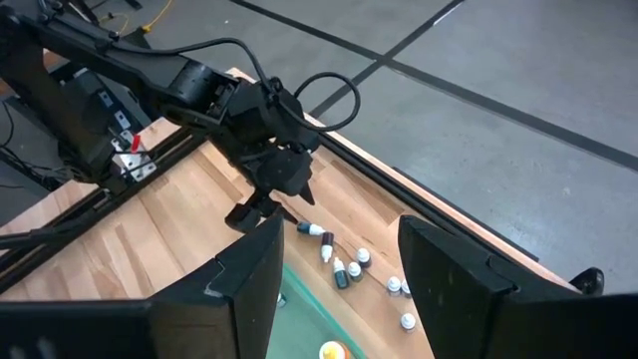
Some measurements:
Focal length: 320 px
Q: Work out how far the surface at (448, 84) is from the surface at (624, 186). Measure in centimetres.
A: The distance separating the surface at (448, 84) and the surface at (624, 186) is roughly 96 centimetres.
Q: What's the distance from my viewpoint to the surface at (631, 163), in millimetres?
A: Measured from the camera, the surface at (631, 163) is 1388 millimetres away.
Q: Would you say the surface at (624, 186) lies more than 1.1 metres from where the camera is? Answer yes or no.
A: yes
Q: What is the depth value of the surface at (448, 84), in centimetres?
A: The surface at (448, 84) has a depth from the camera of 190 centimetres.
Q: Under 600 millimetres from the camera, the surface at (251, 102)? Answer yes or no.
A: yes
